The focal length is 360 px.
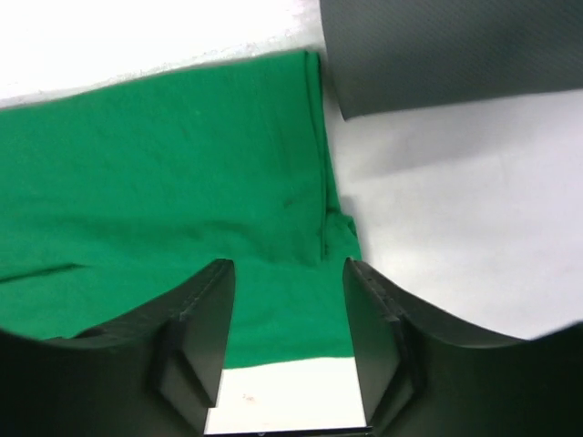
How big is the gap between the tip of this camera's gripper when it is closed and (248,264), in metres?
0.07

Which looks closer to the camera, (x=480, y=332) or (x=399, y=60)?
(x=480, y=332)

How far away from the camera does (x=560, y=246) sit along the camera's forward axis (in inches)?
7.57

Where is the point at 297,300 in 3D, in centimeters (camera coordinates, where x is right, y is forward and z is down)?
(0.5, 22.7, 5.3)

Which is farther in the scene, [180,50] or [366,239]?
[366,239]

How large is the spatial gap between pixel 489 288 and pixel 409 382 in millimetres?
164

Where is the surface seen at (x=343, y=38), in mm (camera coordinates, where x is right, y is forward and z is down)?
(20, 129, -65)

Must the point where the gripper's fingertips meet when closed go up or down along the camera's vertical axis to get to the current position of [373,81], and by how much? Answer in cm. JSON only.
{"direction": "up", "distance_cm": 7.1}

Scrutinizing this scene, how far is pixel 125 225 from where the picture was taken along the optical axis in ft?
0.69

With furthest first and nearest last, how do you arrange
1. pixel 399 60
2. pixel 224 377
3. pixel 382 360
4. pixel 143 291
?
1. pixel 224 377
2. pixel 143 291
3. pixel 399 60
4. pixel 382 360

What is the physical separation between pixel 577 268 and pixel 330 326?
0.15 metres

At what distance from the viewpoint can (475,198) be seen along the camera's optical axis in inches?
7.13

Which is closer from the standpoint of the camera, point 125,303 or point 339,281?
point 339,281

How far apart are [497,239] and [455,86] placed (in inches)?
4.01

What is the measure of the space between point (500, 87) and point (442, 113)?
3.2 centimetres

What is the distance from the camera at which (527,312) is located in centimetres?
22.2

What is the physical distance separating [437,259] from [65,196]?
21.5cm

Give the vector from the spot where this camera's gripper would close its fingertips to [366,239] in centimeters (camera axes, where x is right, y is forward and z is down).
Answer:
(4.6, 5.2, -0.6)

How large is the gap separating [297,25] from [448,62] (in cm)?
6.2

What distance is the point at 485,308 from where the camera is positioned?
0.731 feet

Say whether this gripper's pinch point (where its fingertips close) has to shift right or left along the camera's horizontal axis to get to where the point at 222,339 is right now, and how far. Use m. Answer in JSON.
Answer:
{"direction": "left", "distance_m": 0.023}

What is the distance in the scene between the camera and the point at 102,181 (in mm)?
194

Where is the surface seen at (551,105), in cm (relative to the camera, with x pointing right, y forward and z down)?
(11.3, 15.3, -4.8)

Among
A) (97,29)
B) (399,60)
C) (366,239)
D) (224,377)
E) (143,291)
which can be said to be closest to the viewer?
(399,60)

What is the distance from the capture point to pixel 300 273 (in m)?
0.21

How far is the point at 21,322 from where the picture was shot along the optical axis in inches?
10.55

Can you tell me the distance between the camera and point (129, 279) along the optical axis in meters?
0.23
